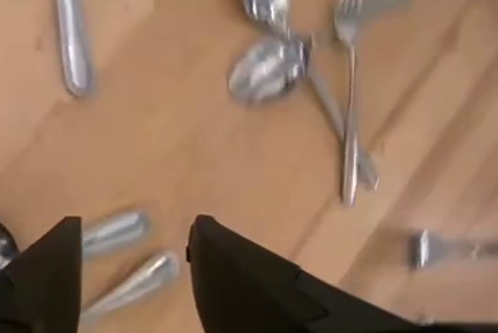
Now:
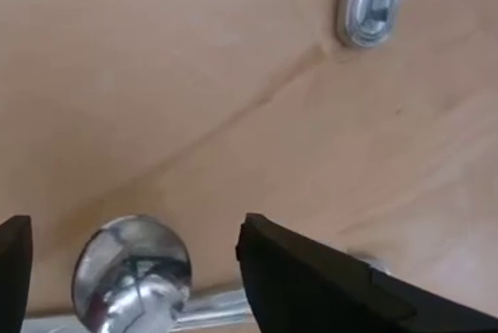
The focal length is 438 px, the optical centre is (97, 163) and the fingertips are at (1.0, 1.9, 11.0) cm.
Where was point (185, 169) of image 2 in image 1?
[2, 183]
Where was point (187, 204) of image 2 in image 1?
[11, 202]
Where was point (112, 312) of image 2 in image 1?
out of view
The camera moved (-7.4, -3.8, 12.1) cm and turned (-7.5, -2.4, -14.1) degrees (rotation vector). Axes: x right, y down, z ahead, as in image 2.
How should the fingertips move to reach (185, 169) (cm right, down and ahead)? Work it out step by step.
In image 1: (2, 183)
Lens distortion: small
Without the rotation = (2, 183) rotated by (7.5, 2.4, 14.1) degrees = (25, 105)
Shift in x = 25 - 185 = -160 px
Pixels from centre = 25 - 97 = -72 px
Depth = (focal length * move right - pixels from centre * move ahead) / shift = (438 * (-7.4) - (-72) * 12.1) / (-160) = (-3241.2 - (-871.2)) / (-160) = -2370 / (-160) = 14.8 cm
Right of the camera = (x - centre x) * depth / focal length = (185 - 97) * 14.8 / 438 = 3.0 cm
Down from the camera = (y - centre y) * depth / focal length = (169 - 163) * 14.8 / 438 = 0.2 cm
From the fingertips = (right, down, depth) - fingertips = (3.0, 0.2, 14.8) - (1.0, 1.9, 11.0) = (2.0, -1.7, 3.8) cm
If I closed now, would that point be between the fingertips? no
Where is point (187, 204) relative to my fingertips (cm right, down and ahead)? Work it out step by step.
In image 1: (11, 202)
Lens distortion: small
Without the rotation = (11, 202) rotated by (7.5, 2.4, 14.1) degrees = (30, 125)
Shift in x = 30 - 187 = -157 px
Pixels from centre = 30 - 97 = -67 px
Depth = (focal length * move right - pixels from centre * move ahead) / shift = (438 * (-7.4) - (-67) * 12.1) / (-157) = (-3241.2 - (-810.7)) / (-157) = -2430.5 / (-157) = 15.5 cm
Right of the camera = (x - centre x) * depth / focal length = (187 - 97) * 15.5 / 438 = 3.2 cm
Down from the camera = (y - centre y) * depth / focal length = (204 - 163) * 15.5 / 438 = 1.5 cm
From the fingertips = (right, down, depth) - fingertips = (3.2, 1.5, 15.5) - (1.0, 1.9, 11.0) = (2.2, -0.4, 4.5) cm
If I closed now, would that point be between the fingertips? no
